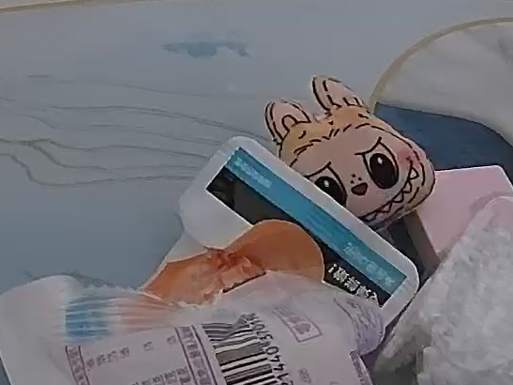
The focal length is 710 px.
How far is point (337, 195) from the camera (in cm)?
21.2
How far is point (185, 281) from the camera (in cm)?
20.3
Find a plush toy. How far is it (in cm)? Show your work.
Position in the image: (353, 156)
Edge pixels: (287, 101), (416, 207)
Span in the image = √((416 − 287)² + (207 − 101)²) = 167 px
True span ≈ 5.5 cm
Distance = focal length × true span ÷ span in the image = 710 × 5.5 ÷ 167 = 23.4 cm
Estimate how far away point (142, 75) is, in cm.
27.4
